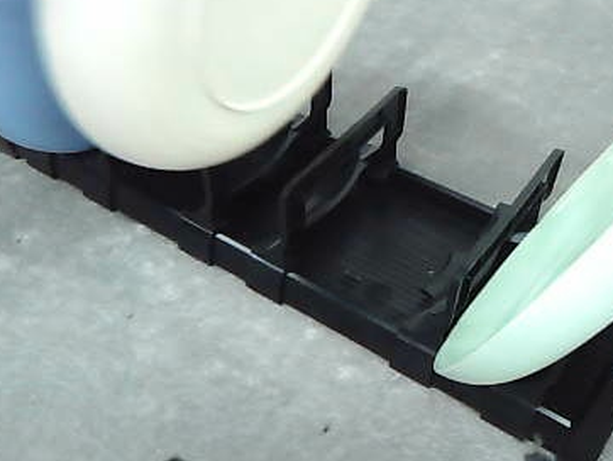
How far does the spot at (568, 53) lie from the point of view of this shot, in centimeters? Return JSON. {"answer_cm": 56.3}
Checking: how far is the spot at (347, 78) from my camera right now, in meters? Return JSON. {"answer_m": 0.547}
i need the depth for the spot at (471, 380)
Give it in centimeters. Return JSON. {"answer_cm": 28.0}
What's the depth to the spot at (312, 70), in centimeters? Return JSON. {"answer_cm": 30.9}
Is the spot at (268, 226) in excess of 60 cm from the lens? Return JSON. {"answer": false}
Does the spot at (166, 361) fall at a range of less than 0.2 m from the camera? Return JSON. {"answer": false}
